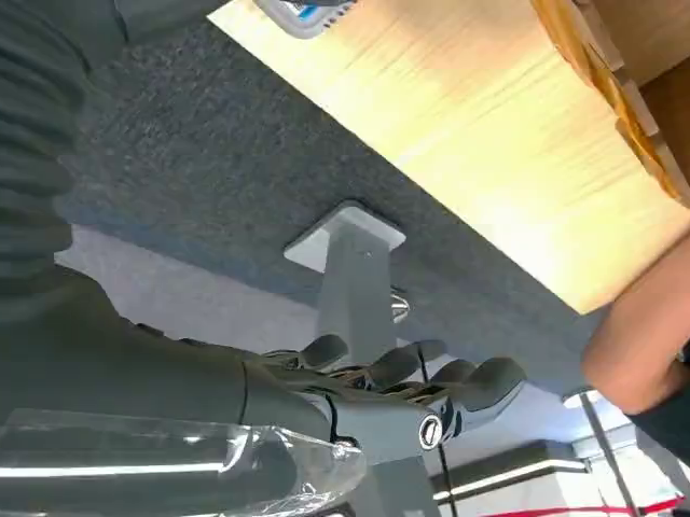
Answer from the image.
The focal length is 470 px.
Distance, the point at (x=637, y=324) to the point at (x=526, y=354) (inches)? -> 100.1 inches
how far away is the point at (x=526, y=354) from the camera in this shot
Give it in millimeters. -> 2803 millimeters
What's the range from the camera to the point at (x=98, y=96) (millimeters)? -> 1072 millimeters
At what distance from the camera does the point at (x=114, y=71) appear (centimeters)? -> 102.9 centimeters
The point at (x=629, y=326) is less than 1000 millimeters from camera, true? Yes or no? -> yes
